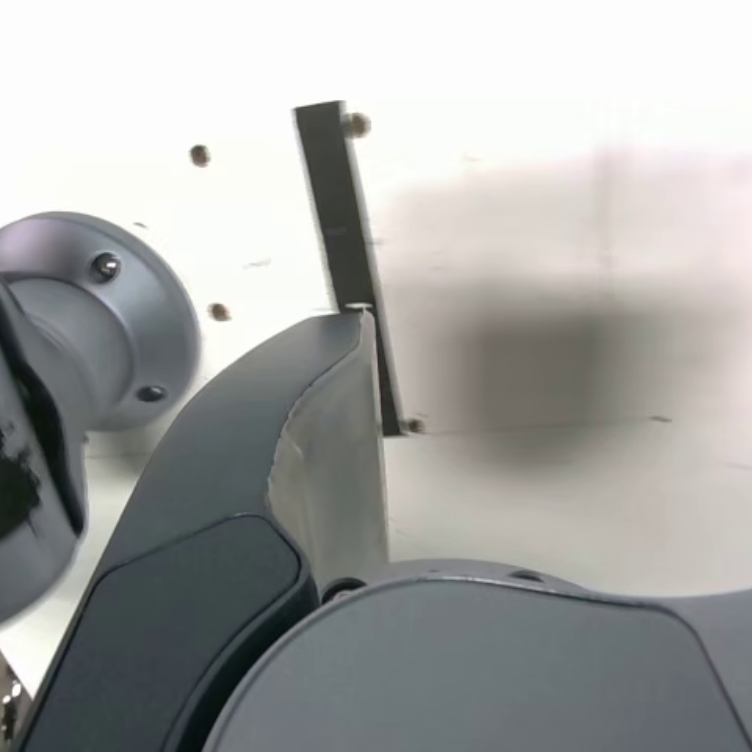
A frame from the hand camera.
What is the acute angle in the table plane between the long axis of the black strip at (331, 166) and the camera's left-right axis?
79 degrees

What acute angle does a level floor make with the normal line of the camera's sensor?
61 degrees

